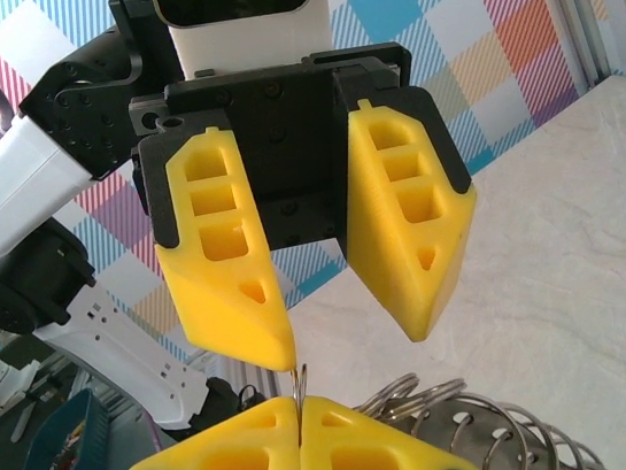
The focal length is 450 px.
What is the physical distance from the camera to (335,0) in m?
0.67

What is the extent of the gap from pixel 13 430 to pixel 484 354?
3682mm

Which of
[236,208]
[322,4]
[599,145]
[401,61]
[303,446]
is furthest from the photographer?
[599,145]

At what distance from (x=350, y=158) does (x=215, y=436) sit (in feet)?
0.30

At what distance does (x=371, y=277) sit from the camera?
140mm

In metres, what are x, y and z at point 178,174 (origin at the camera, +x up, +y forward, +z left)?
(0.016, 0.118, 0.035)

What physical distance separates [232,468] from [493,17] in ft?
2.70

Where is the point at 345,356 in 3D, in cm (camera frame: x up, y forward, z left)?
(-17.4, 64.0, -4.5)

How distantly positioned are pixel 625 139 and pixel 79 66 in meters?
0.68

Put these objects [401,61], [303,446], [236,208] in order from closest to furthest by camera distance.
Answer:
[303,446] → [236,208] → [401,61]

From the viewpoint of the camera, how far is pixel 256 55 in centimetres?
14.8

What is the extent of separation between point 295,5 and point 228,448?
0.405ft

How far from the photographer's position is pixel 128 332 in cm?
47.4

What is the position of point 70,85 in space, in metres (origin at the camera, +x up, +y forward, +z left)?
(0.079, 0.235, 0.128)

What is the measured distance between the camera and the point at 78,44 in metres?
0.62

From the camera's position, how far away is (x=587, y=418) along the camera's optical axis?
16.05 inches

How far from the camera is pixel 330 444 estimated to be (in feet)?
0.23

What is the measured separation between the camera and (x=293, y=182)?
0.542ft

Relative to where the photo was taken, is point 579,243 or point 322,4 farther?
point 579,243

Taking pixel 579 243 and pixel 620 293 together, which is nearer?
pixel 620 293

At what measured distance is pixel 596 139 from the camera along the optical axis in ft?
2.17

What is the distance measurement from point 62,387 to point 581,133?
135.0cm

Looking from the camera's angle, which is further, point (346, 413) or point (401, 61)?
point (401, 61)
